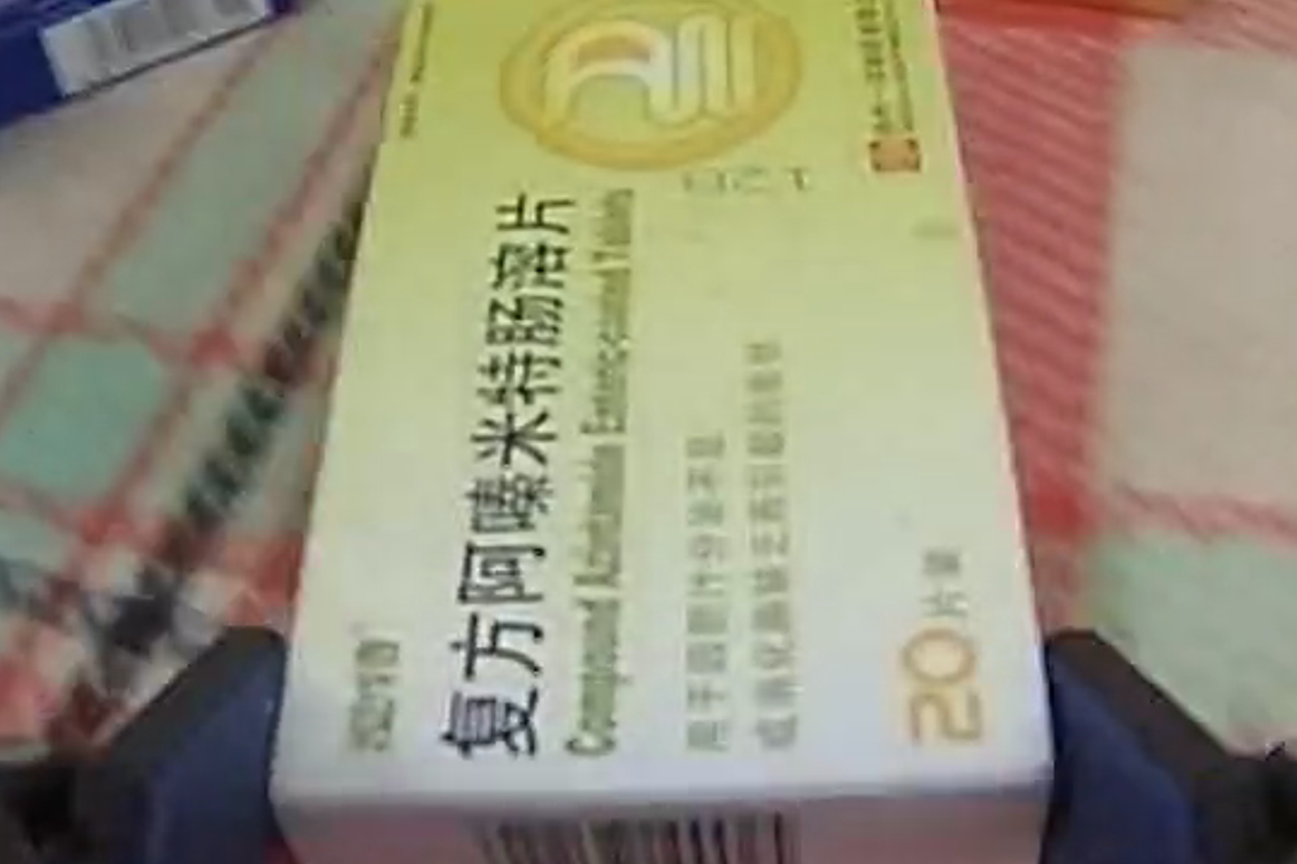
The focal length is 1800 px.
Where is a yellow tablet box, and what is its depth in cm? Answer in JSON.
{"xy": [670, 588], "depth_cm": 13.6}
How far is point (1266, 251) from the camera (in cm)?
20.6
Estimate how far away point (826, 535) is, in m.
0.139
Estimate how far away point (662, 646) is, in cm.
13.2
